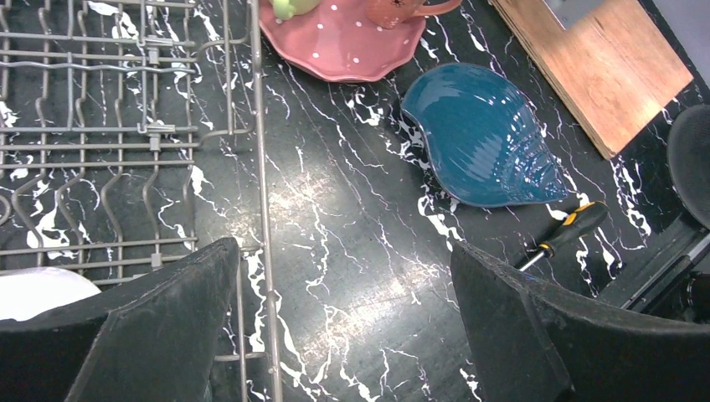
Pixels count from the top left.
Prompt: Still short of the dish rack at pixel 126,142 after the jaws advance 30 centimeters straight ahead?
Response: no

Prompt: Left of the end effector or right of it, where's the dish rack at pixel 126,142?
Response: left

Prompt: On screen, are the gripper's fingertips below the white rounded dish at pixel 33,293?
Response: no

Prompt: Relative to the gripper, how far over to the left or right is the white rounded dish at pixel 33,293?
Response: left by 21.2 centimeters

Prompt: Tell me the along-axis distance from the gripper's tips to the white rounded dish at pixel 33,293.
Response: approx. 2.7 centimeters

